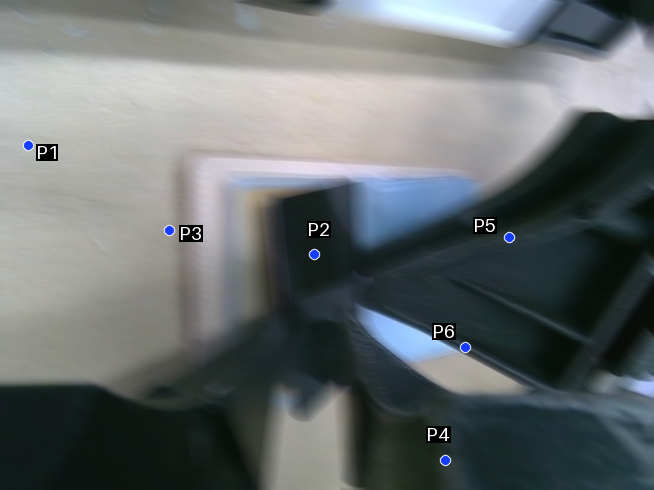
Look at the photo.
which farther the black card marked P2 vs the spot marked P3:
the black card marked P2
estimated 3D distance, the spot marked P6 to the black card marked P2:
6.7 cm
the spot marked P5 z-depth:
13.4 cm
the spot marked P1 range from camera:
10.1 cm
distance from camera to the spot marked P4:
3.2 cm
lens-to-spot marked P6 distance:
14.5 cm
